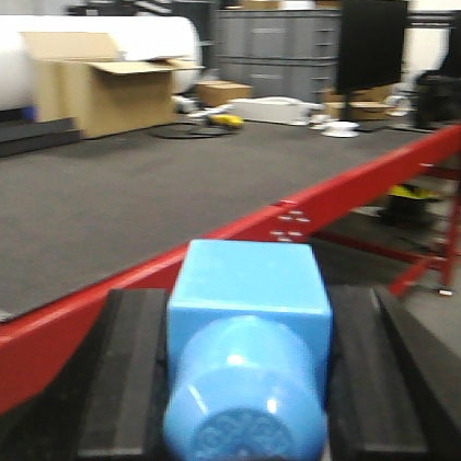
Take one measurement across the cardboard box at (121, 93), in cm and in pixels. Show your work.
Real span ~ 48.3 cm
Opposite edges: (35, 64), (172, 111)
Span in the image = sqrt((172 - 35)**2 + (111 - 64)**2) = 145 px
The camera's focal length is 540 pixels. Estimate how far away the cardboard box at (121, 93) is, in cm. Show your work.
Depth = focal length * real span / span in the image = 540 * 48.3 / 145 = 179.9 cm
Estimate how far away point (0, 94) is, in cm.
185.2
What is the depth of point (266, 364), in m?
0.090
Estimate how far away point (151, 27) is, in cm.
218.7
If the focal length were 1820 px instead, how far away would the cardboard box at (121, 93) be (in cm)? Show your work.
Depth = focal length * real span / span in the image = 1820 * 48.3 / 145 = 606.2 cm
